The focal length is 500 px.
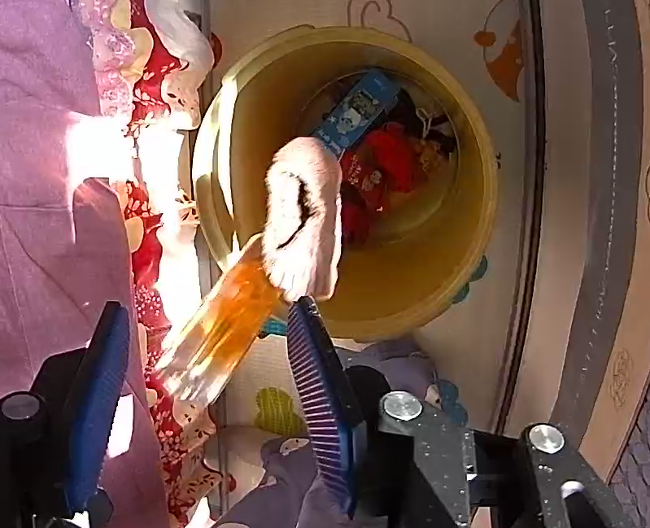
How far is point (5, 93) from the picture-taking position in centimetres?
29.8

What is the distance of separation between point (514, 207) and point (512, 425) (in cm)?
30.3

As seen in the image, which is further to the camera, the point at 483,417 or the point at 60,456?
the point at 483,417

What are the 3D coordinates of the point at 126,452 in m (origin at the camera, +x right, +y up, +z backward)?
(-0.208, -0.219, -0.500)

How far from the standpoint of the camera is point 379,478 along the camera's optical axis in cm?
7.9

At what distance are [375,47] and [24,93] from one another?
11.56 inches

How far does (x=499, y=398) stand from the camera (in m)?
0.747

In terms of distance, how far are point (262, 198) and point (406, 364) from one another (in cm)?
31.2

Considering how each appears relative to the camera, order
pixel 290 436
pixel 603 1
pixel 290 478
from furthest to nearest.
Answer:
pixel 290 436 → pixel 290 478 → pixel 603 1

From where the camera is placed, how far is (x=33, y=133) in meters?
0.330

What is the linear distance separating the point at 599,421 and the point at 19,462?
297 millimetres

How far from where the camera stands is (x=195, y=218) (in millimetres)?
594

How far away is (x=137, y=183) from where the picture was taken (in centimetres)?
50.5

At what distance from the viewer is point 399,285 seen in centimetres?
52.6

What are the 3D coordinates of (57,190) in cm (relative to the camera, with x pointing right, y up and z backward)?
(-21.4, 5.6, -35.7)

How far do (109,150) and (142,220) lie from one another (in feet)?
0.389

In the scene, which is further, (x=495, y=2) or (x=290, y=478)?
(x=290, y=478)

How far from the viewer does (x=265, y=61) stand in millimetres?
420

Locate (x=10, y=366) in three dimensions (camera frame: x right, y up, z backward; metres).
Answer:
(-0.243, -0.091, -0.335)

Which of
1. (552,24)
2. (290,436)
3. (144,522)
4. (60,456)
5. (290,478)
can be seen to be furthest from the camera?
(290,436)

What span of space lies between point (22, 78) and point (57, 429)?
0.344 meters

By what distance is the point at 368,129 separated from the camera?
0.598 meters

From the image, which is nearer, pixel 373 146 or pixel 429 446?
pixel 429 446
